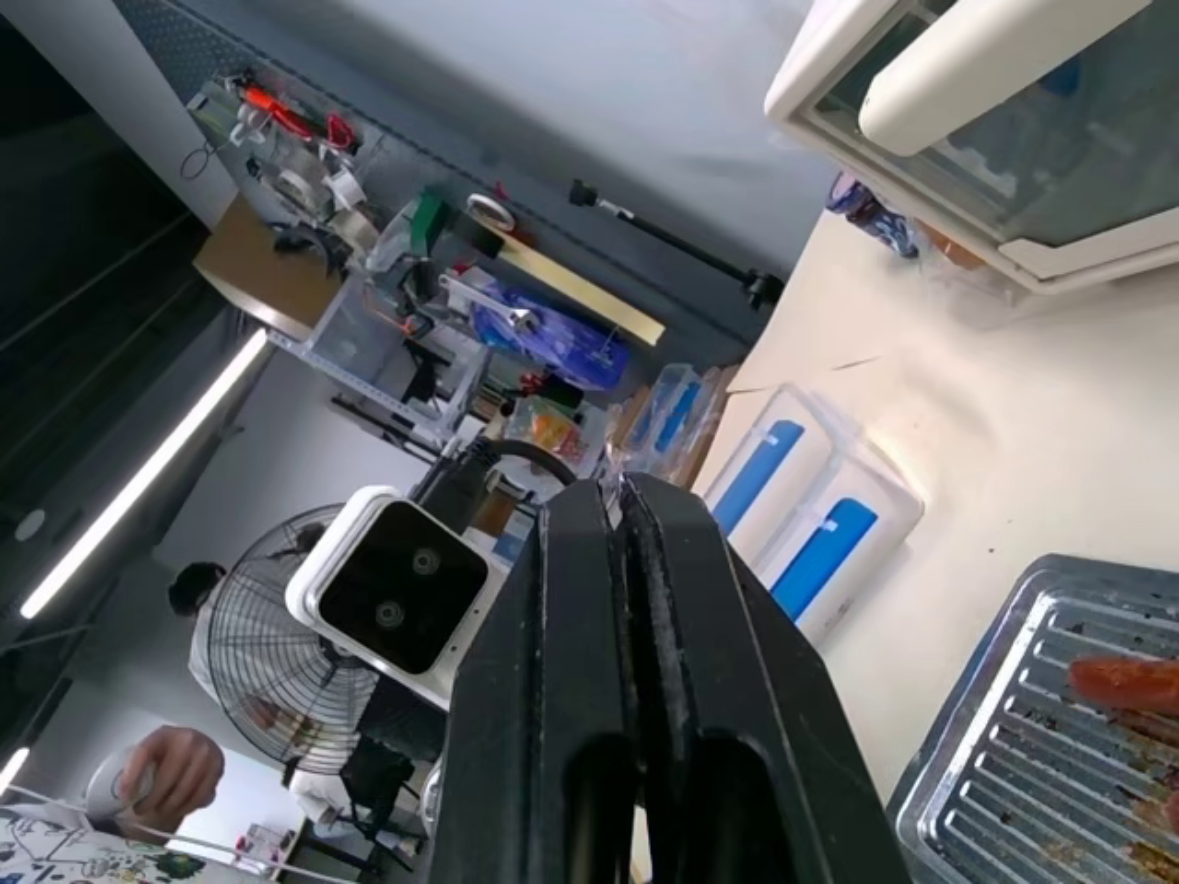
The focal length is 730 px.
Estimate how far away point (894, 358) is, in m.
0.513
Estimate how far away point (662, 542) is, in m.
0.075
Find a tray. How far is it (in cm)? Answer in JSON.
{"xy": [1038, 787], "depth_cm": 24.9}
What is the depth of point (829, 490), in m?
0.504
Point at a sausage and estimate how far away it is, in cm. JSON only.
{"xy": [1144, 686], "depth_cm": 22.4}
